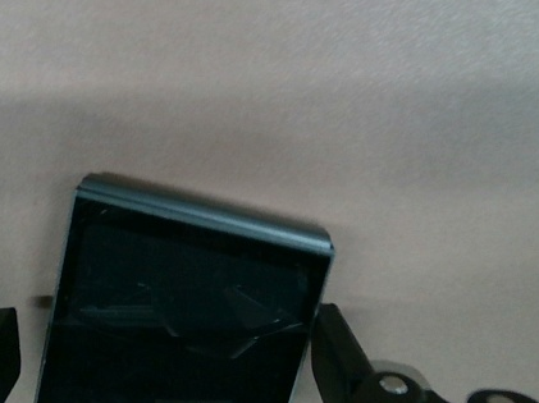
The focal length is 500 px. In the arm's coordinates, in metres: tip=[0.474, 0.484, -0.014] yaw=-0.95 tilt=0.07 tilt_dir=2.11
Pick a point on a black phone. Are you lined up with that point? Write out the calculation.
Black phone: at (183, 339)
Where the gripper would land: (165, 315)
Offset right in the image ~ 0.009 m
Offset up in the image ~ 0.007 m (measured parallel to the ground, though from here the point appears below the landing spot)
Image right, in the arm's axes = (cos(yaw), sin(yaw)) = (cos(-0.95), sin(-0.95)) = (0.582, -0.813)
Image up, in the arm's axes = (-sin(yaw), cos(yaw)) = (0.813, 0.582)
Move = offset right * image right + offset up * image up = 0.009 * (0.582, -0.813) + 0.007 * (0.813, 0.582) = (0.011, -0.003) m
Goal = tip + move = (0.474, 0.484) + (0.011, -0.003) = (0.485, 0.481) m
Length of the move = sqrt(0.011**2 + (-0.003)**2) = 0.011 m
Lined up (within 0.02 m)? 0.011 < 0.02, so yes
